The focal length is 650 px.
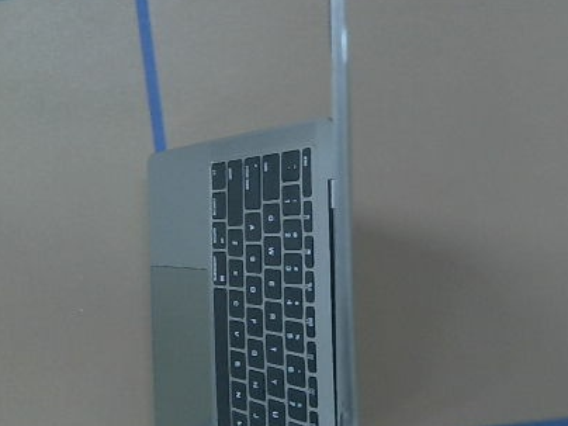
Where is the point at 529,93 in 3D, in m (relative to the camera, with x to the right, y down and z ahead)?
(0.166, -0.081, 0.438)

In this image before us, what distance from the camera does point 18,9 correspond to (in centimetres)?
51.8

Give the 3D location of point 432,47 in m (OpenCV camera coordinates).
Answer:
(0.103, -0.115, 0.454)

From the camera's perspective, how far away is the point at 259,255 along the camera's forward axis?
337mm

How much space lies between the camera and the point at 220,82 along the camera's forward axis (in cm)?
48.7

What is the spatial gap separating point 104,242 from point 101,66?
0.134 m

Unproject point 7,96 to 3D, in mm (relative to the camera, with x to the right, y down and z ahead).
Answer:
(-215, -91, 518)

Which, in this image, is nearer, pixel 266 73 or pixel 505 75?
pixel 505 75

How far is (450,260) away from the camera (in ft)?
1.457

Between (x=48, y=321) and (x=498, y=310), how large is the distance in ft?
1.089

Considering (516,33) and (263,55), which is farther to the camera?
(263,55)

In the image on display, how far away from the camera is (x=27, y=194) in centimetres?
51.1

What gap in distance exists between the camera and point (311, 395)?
29.5 centimetres

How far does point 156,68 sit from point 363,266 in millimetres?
214

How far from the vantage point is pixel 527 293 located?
431 millimetres

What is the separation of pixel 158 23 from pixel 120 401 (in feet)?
0.936

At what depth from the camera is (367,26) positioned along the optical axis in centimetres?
46.5

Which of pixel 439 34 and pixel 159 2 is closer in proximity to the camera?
pixel 439 34

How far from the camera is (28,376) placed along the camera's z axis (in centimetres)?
50.5

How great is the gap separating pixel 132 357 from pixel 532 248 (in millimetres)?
298

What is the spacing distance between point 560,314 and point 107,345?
0.325 meters
